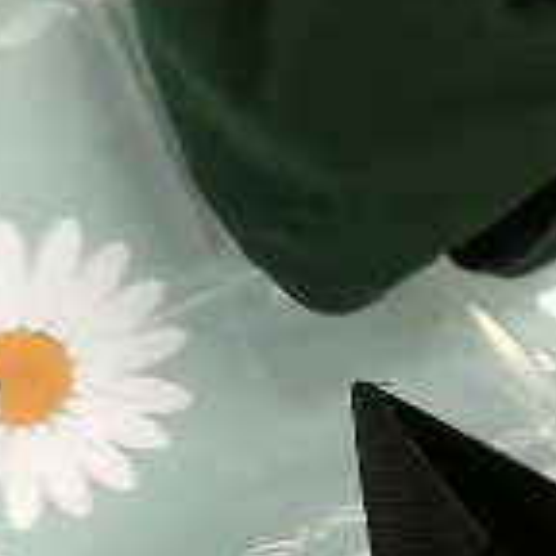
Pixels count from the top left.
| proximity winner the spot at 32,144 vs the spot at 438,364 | the spot at 32,144 |
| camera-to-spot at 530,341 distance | 372 mm |
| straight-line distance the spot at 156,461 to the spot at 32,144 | 127 mm |
